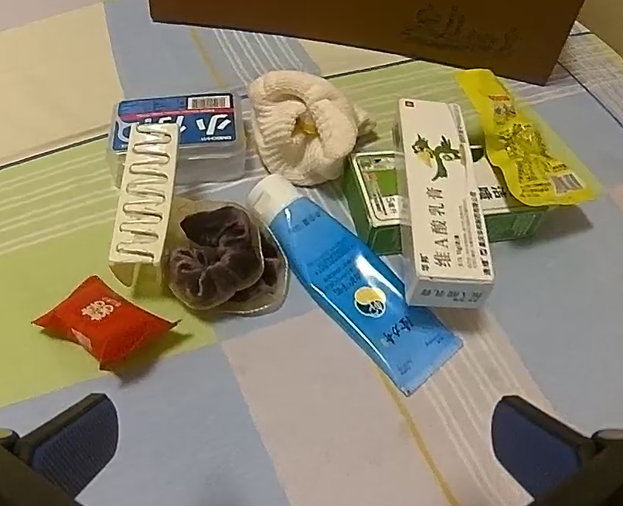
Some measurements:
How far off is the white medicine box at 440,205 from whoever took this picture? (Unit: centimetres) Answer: Roughly 28.4 cm.
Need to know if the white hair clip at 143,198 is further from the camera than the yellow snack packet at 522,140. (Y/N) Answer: N
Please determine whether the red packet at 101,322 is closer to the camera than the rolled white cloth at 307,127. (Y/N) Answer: Y
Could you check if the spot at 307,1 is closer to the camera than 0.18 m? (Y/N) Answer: N
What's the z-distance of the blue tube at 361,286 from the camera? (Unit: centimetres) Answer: Roughly 31.0 cm from the viewpoint.
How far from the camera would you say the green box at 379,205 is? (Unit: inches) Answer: I'd say 12.4 in.
